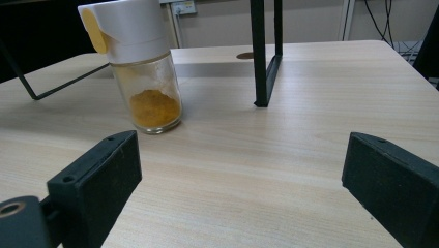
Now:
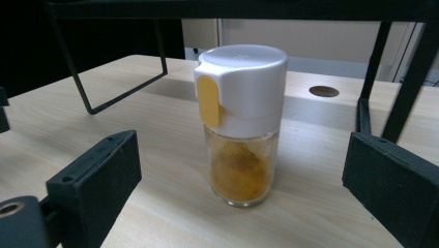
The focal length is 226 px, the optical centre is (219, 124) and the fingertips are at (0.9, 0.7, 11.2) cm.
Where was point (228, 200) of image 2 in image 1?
[145, 129]
